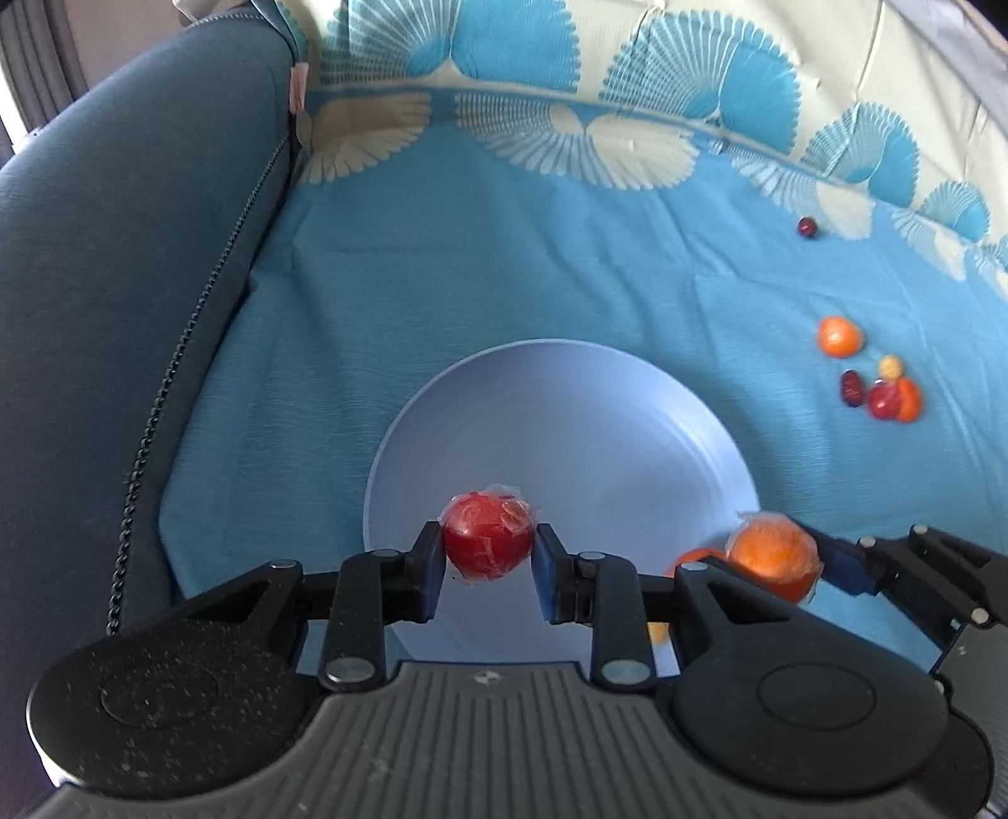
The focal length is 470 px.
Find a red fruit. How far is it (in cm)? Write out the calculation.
Location: (488, 527)
Opposite edges: (487, 492), (487, 579)
Apparent span = 579 − 492 = 87 px
True span ≈ 2.7 cm
Distance from the camera = focal length × true span ÷ apparent span = 470 × 2.7 ÷ 87 = 14.6 cm
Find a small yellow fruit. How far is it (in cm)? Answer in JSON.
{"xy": [890, 368], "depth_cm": 29.2}
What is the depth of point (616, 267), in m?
0.332
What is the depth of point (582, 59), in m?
0.373
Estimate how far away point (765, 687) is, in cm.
5.1
